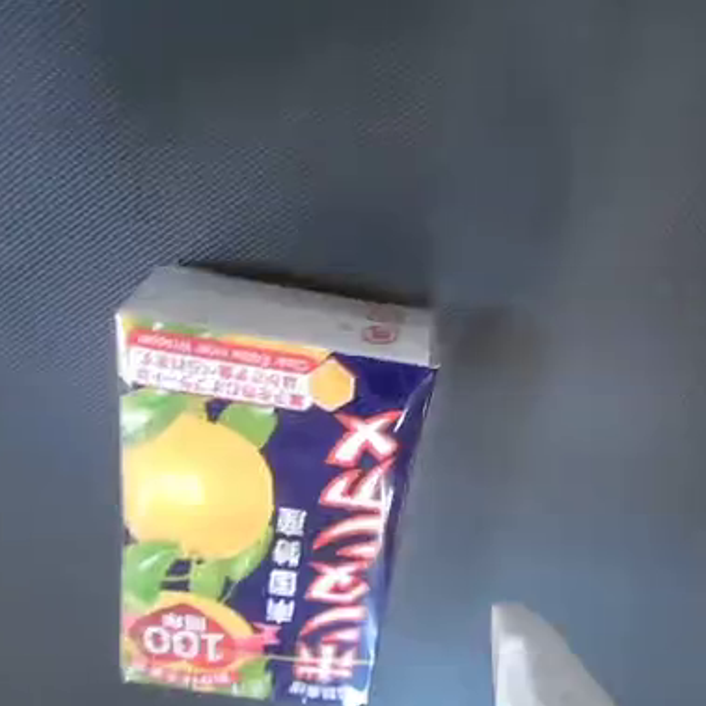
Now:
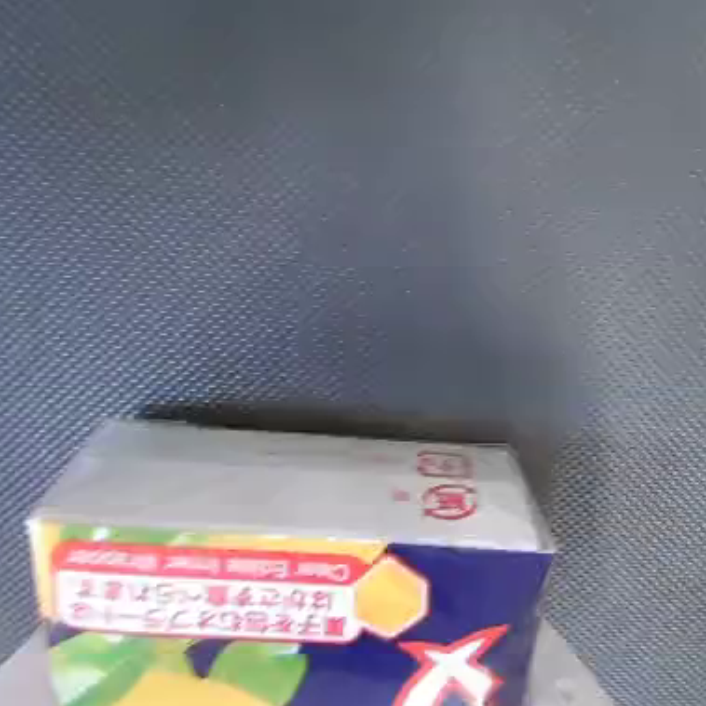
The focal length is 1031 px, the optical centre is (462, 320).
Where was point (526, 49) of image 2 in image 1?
out of view
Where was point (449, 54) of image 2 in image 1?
out of view
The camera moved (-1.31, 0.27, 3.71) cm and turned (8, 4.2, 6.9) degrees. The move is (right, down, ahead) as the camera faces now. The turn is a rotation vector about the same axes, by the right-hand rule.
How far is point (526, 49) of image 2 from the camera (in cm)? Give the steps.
In image 1: out of view, so can't triangulate
Estimated depth ~ 11.0 cm
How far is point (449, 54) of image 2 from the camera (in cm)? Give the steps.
In image 1: out of view, so can't triangulate
Estimated depth ~ 10.9 cm
